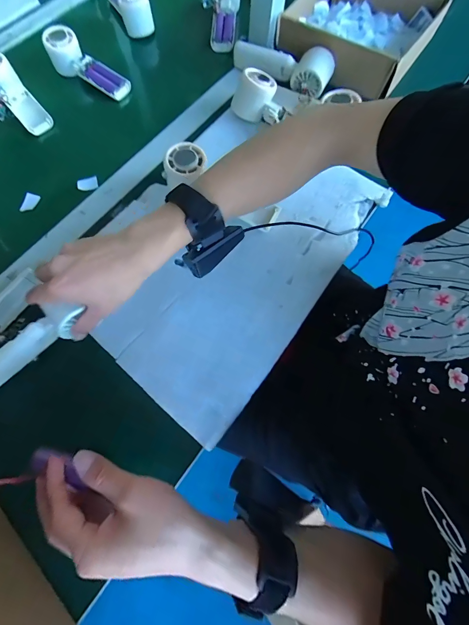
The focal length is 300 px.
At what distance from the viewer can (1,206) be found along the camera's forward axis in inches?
29.03

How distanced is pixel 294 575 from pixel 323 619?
0.046 m

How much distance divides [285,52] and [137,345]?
0.488 meters

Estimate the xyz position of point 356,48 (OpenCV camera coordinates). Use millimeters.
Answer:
(182, -397, 397)

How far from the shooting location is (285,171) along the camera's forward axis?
30.6cm

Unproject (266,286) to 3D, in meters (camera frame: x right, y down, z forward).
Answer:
(0.039, -0.039, 0.379)

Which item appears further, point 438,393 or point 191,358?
point 191,358

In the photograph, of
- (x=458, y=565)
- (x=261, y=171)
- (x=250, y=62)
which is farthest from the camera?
(x=250, y=62)

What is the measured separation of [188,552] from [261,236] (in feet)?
1.028

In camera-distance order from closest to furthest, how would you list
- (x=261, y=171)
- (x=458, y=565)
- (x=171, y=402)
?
(x=458, y=565) → (x=261, y=171) → (x=171, y=402)

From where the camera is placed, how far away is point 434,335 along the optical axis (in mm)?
278

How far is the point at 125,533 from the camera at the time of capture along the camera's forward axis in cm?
23.8

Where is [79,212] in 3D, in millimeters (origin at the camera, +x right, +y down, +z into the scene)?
(-228, -150, 401)

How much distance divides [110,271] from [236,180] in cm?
17.1

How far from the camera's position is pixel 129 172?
42.7 centimetres

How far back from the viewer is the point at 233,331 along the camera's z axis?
0.369m

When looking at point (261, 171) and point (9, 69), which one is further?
point (9, 69)

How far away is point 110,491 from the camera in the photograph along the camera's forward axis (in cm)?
24.8

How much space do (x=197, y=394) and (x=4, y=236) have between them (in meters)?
0.788

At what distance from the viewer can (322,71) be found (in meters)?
0.411

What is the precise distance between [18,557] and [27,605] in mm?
42

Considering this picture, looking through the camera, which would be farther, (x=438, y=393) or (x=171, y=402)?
(x=171, y=402)

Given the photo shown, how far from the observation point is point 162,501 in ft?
0.836
